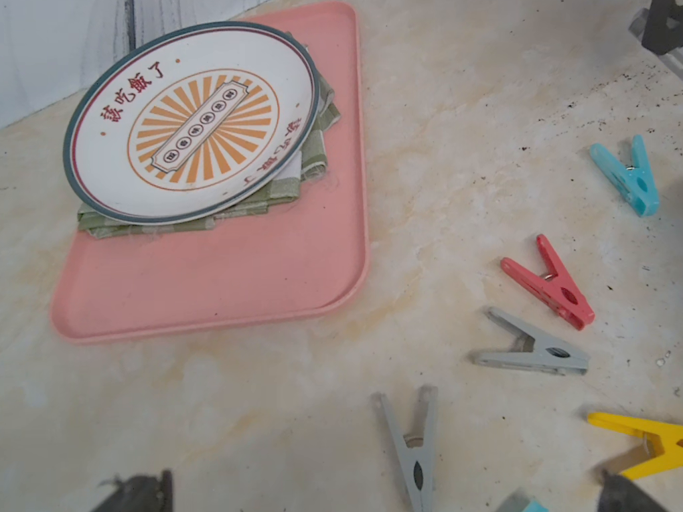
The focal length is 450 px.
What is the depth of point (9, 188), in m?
0.39
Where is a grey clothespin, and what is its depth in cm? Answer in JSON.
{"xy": [416, 448], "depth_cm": 21.8}
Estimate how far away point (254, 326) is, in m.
0.28
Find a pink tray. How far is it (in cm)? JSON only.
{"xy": [277, 266], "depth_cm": 29.5}
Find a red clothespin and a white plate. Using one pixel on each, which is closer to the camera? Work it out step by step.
Red clothespin: pixel (554, 288), depth: about 24.6 cm
White plate: pixel (197, 116), depth: about 36.1 cm
Comparison: 24.6 < 36.1
Answer: red clothespin
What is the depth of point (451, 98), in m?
0.35
